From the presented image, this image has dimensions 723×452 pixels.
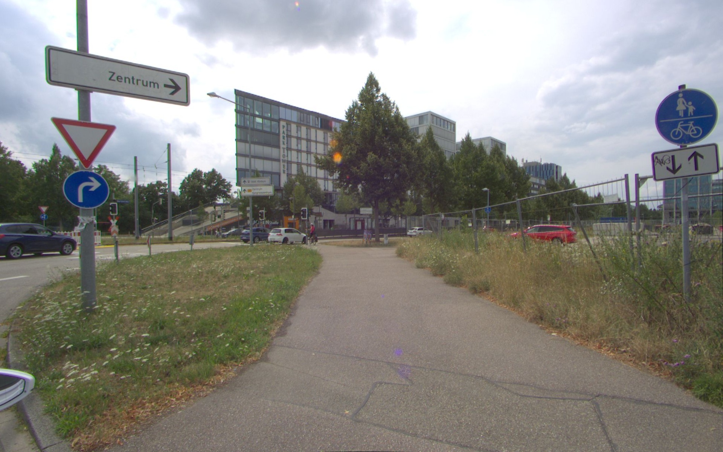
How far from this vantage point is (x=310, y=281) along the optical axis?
10.3 meters

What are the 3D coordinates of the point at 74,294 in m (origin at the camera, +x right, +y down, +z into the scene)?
(-5.28, 1.08, 6.79)

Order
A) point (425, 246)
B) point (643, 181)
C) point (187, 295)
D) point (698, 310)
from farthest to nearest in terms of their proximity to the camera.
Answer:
point (425, 246) → point (187, 295) → point (643, 181) → point (698, 310)

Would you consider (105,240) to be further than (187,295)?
Yes

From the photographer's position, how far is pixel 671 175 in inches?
165

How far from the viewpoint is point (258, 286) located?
7.75 m

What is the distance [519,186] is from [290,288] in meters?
52.1

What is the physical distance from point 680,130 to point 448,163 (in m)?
38.4

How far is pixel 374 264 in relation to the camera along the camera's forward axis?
1412 cm

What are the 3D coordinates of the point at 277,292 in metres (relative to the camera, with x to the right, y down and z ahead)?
(-1.72, 1.16, 7.54)

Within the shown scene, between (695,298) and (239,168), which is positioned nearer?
(695,298)

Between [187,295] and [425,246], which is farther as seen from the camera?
[425,246]

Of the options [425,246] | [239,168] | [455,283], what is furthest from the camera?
[239,168]

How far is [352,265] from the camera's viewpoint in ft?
47.1

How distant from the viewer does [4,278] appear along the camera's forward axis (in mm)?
10544

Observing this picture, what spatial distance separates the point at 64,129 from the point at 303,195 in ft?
169

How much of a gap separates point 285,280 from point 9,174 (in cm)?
6227

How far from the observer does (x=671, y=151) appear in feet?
13.7

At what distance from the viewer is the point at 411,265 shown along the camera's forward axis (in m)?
13.8

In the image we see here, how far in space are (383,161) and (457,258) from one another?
899 inches

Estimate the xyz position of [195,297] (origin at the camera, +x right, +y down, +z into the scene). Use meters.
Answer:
(-3.26, 1.20, 7.24)

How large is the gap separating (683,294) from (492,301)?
2.86m

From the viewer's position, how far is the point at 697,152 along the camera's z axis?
13.4 feet
